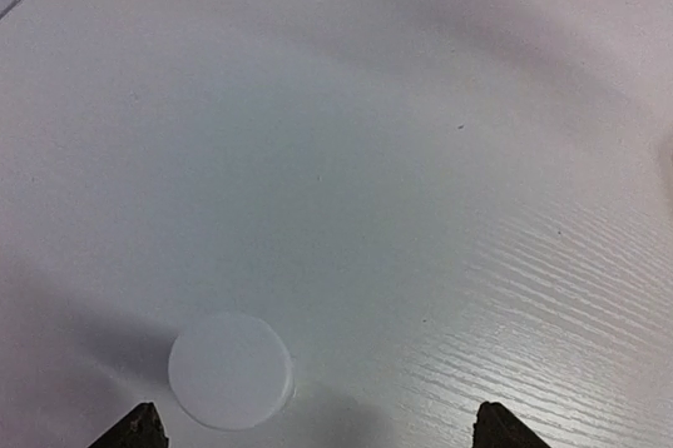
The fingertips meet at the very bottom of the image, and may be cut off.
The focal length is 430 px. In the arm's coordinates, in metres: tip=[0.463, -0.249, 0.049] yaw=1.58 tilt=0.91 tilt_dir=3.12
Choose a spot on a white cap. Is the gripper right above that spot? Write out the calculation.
White cap: pixel (229, 371)
Going straight down, the gripper lands at: (318, 426)
Error right in the image ≈ -0.016 m
Error up in the image ≈ 0.011 m
Image right, in the arm's axes = (cos(yaw), sin(yaw)) = (cos(1.58), sin(1.58)) = (-0.009, 1.000)
Image up, in the arm's axes = (-sin(yaw), cos(yaw)) = (-1.000, -0.009)
Move = error right × image right + error up × image up = -0.016 × (-0.009, 1.000) + 0.011 × (-1.000, -0.009) = (-0.011, -0.016) m
New position = tip + move = (0.463, -0.249) + (-0.011, -0.016) = (0.452, -0.265) m
Length of the move = √((-0.011)² + (-0.016)²) = 0.019 m
Lined up (within 0.02 m)? 0.019 < 0.02, so yes
